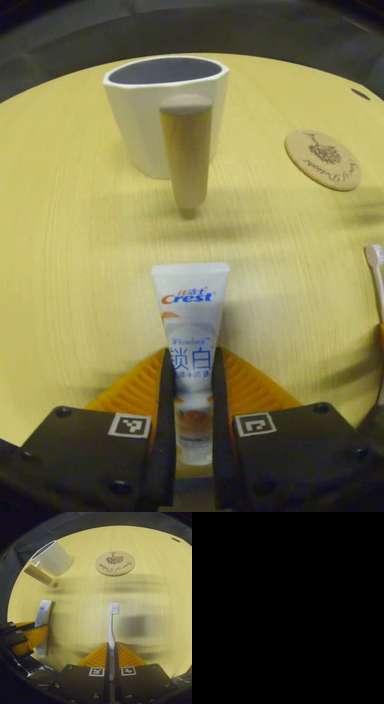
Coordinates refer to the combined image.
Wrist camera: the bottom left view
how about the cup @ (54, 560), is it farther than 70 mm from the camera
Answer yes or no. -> Yes
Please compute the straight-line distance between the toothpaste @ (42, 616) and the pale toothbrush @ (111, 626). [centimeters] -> About 16.2 cm
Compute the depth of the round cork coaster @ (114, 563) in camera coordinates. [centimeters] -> About 17.5 cm
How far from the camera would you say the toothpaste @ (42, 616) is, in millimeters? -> About 178 mm
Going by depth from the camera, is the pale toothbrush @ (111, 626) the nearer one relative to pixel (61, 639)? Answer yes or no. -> Yes
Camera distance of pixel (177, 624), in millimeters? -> About 110 mm
